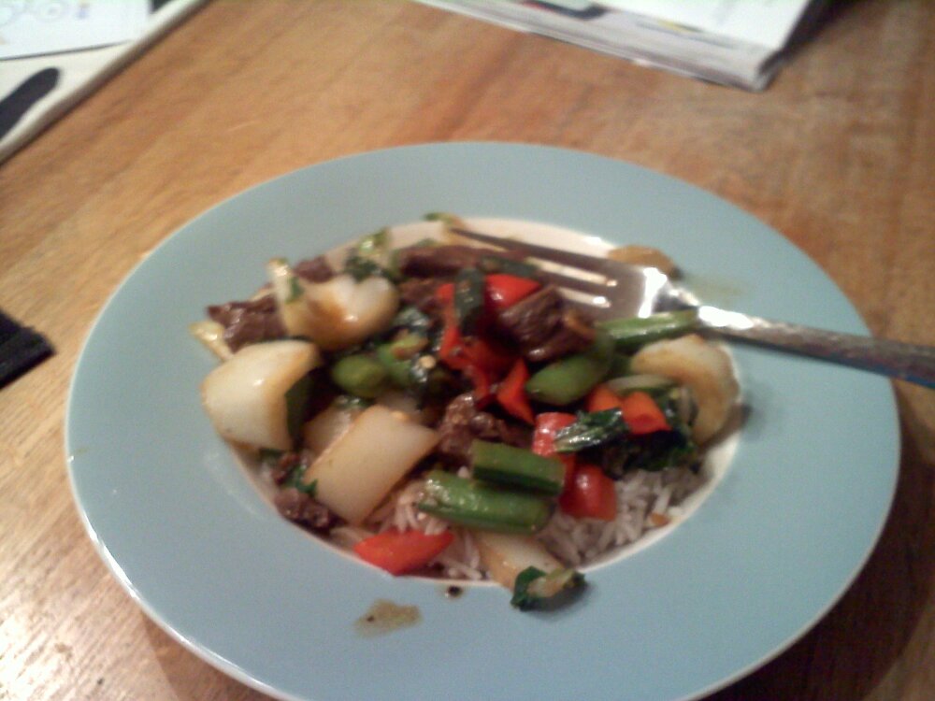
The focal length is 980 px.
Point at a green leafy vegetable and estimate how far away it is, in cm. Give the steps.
Position in the image: (591, 431)
Endpoints: (554, 444), (623, 420)
Apparent span = √((623 - 554)² + (444 - 420)²) = 73 px
Actual span ≈ 2.3 cm
Distance = focal length × actual span / apparent span = 980 × 2.3 / 73 = 30.9 cm
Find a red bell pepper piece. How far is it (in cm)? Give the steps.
Position in the image: (402, 550)
Endpoints: (354, 551), (450, 544)
Apparent span = √((450 - 354)² + (551 - 544)²) = 96 px
Actual span ≈ 3.0 cm
Distance = focal length × actual span / apparent span = 980 × 3.0 / 96 = 30.6 cm
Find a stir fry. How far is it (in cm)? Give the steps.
Position in the image: (461, 410)
Endpoints: (195, 336), (700, 455)
Apparent span = √((700 - 195)² + (455 - 336)²) = 519 px
Actual span ≈ 17.3 cm
Distance = focal length × actual span / apparent span = 980 × 17.3 / 519 = 32.7 cm
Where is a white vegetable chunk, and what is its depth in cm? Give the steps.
Position in the image: (368, 462)
Endpoints: (320, 501), (417, 423)
Apparent span = √((417 - 320)² + (501 - 423)²) = 124 px
Actual span ≈ 4.0 cm
Distance = focal length × actual span / apparent span = 980 × 4.0 / 124 = 31.6 cm
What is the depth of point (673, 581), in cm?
28.7
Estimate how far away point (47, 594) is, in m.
0.307
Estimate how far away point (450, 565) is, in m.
0.316
